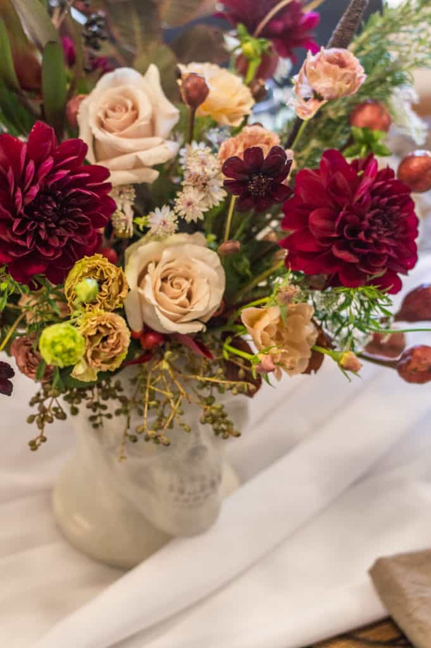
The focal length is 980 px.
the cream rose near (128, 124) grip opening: 7 cm
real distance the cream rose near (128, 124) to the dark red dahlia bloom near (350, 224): 18 cm
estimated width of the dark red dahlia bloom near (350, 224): 9 cm
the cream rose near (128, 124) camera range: 69 cm
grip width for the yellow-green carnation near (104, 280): 4 cm
